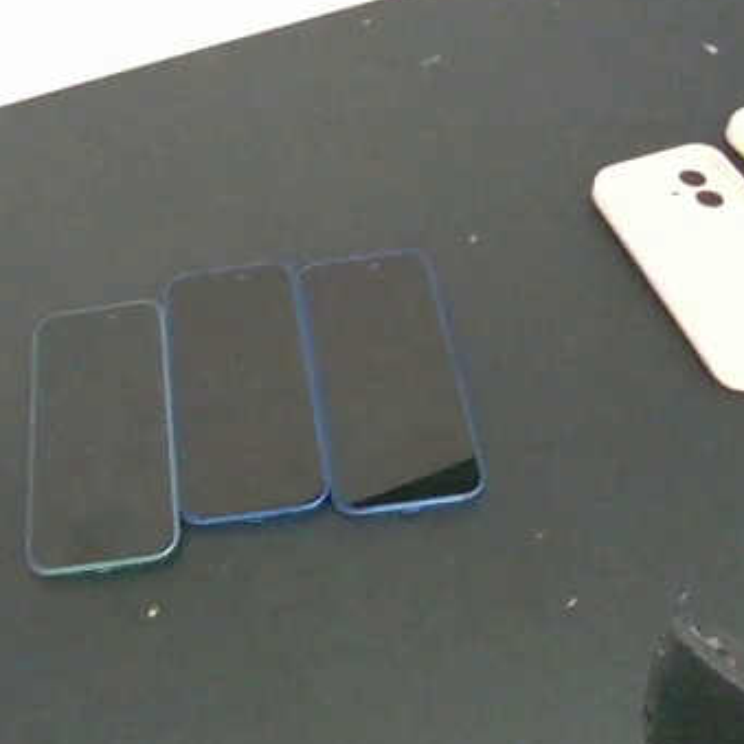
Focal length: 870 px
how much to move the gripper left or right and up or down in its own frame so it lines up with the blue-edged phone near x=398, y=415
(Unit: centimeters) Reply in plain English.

The sideways and vertical offset from the gripper's axis to the blue-edged phone near x=398, y=415 is 6.9 centimeters to the right and 12.7 centimeters down.

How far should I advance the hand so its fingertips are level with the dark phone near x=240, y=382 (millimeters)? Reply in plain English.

The fingertips would draw level with the dark phone near x=240, y=382 after a forward move of 320 millimeters.

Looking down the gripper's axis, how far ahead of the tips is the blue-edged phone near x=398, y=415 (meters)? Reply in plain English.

Counting only the direction the gripper points, the blue-edged phone near x=398, y=415 is ahead of the jaw tips by 0.300 meters.

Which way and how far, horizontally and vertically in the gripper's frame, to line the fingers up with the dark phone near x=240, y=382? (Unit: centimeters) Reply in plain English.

In the end effector's frame, pointing the fingers straight at the dark phone near x=240, y=382 calls for a shift of 0.8 centimeters to the left and 12.0 centimeters down.

